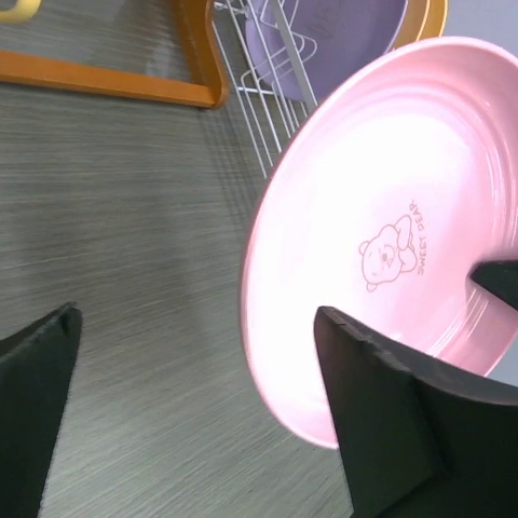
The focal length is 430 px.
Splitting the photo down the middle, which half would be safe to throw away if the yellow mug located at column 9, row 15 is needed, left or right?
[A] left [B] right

[B] right

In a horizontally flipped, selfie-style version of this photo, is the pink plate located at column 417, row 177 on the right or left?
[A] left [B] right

[A] left

